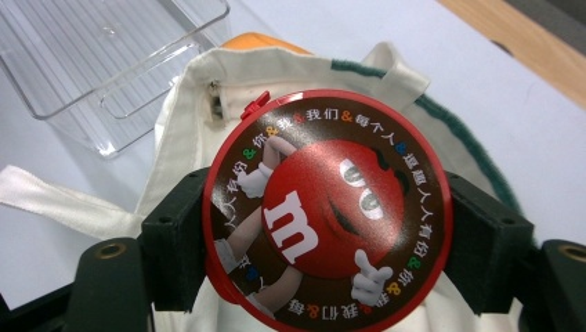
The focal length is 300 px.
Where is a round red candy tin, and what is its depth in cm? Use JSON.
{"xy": [328, 201], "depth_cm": 7.0}
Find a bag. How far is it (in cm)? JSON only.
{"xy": [228, 75], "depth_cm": 18.9}
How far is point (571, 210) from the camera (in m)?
0.264
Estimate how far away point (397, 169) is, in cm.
7.1
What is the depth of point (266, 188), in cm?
7.0
